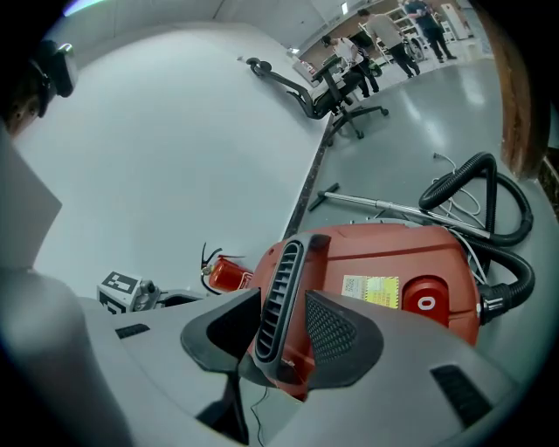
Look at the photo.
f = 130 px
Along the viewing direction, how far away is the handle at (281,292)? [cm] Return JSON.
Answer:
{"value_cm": 10.5}
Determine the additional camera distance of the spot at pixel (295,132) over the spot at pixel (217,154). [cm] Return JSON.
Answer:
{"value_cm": 41.3}
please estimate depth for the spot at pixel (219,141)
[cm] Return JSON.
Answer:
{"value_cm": 62.4}
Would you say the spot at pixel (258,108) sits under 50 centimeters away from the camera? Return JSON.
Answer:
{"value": false}
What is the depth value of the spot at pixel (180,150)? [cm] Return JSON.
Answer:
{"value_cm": 49.9}
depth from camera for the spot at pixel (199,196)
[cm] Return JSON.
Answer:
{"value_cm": 55.5}
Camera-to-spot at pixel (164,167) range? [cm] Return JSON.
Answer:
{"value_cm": 45.7}
